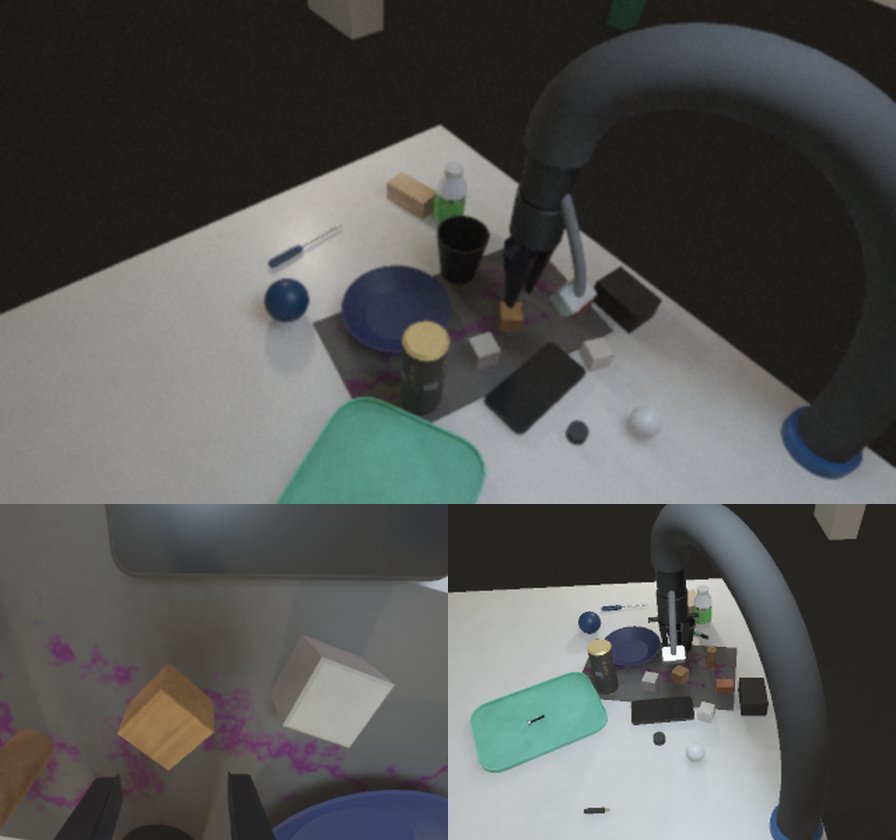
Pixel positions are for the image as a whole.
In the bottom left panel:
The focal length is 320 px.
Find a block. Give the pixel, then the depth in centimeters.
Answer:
(328, 692), 13.0 centimeters

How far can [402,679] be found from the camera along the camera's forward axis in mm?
167

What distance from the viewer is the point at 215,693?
6.48 inches

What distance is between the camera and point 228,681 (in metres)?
0.162

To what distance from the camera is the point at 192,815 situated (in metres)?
0.198

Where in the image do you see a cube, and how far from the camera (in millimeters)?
[168, 718], 134 millimeters

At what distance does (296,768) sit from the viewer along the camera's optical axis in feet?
0.611

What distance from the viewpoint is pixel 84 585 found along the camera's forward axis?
5.57 inches

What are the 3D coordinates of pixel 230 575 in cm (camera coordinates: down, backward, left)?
(-3.9, -13.5, -0.2)

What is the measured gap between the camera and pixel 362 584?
0.148 metres

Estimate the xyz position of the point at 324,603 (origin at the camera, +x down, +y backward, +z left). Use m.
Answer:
(-0.030, -0.150, -0.044)

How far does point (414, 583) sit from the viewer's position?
0.498 ft
